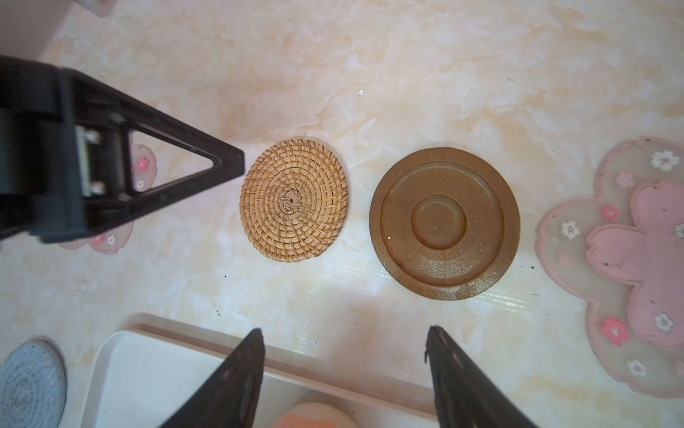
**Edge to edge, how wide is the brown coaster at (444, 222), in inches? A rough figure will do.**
around 4 inches

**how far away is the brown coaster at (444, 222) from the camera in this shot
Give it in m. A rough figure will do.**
around 0.19 meters

